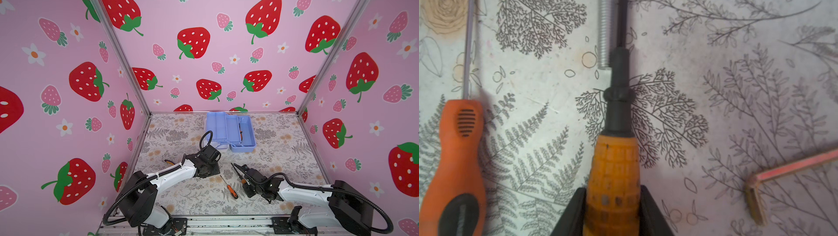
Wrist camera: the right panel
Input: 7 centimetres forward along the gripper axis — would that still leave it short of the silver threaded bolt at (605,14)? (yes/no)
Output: No.
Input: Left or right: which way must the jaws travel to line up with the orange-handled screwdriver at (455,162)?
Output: Left.
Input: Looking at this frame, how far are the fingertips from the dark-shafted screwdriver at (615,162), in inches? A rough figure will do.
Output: 1 inch.
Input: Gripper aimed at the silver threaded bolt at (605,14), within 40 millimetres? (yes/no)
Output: No.
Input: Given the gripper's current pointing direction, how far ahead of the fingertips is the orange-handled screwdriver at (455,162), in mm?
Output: 7 millimetres.
